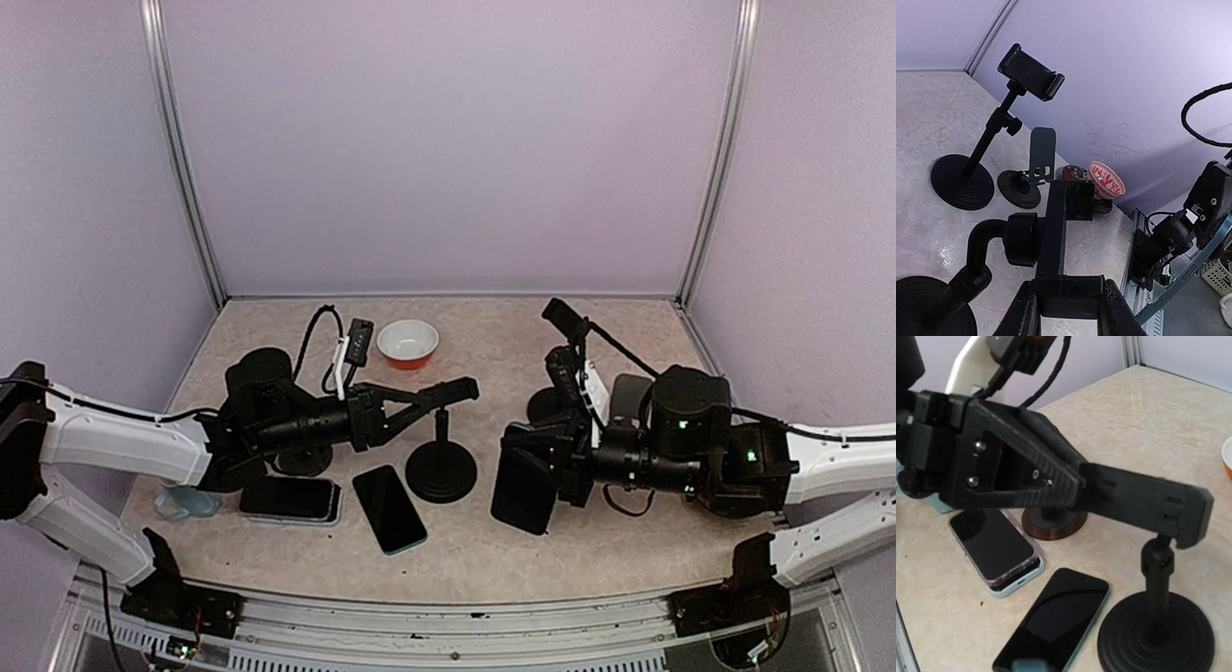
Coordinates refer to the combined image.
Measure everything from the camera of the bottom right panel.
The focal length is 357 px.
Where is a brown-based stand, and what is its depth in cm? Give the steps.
Pixel: (1055, 521)
Endpoints: (1022, 524), (1084, 524)
Span in pixels = 1084 - 1022 = 62 px
Physical span ≈ 8.5 cm
Depth = focal length · physical span / span in pixels = 357 · 8.5 / 62 = 48.9 cm
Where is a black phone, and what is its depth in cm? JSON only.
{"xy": [1055, 619], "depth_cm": 36.6}
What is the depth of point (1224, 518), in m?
0.414
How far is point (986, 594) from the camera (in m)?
0.423
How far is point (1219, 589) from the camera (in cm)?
34.6
